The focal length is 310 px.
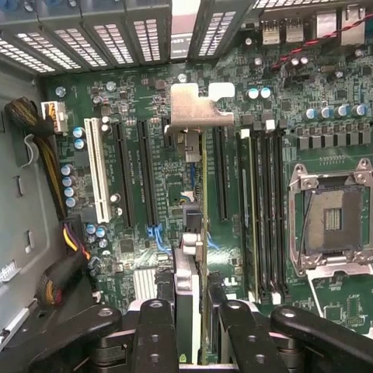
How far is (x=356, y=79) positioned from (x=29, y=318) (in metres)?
0.299

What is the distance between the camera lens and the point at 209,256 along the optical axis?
0.894 ft

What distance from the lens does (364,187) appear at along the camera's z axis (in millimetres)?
267

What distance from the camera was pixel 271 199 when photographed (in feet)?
0.868

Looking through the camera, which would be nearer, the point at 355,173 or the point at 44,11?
the point at 44,11

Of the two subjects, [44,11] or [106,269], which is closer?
[44,11]

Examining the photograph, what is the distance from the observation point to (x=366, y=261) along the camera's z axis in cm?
27.7

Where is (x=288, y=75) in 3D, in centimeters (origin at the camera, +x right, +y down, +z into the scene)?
(8.2, -9.0, 25.1)

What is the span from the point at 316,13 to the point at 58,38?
17.7cm

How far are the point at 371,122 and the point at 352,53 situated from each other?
2.30 inches

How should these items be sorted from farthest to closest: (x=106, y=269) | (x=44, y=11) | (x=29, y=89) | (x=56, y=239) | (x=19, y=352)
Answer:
1. (x=106, y=269)
2. (x=56, y=239)
3. (x=29, y=89)
4. (x=44, y=11)
5. (x=19, y=352)

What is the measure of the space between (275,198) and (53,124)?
7.31 inches

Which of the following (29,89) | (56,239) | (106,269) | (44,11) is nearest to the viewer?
(44,11)

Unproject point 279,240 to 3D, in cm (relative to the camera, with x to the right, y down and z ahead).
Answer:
(8.1, 4.7, 27.0)

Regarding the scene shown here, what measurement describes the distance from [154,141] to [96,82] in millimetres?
67

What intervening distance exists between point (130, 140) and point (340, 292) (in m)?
0.235

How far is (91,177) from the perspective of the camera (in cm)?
24.3

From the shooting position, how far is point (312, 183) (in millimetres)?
262

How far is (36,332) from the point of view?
0.169m

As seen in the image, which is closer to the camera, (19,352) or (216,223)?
(19,352)

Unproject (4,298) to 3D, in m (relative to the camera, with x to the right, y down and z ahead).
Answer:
(-0.104, 0.065, 0.168)

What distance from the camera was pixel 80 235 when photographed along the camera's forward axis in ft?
0.824

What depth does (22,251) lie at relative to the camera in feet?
0.637
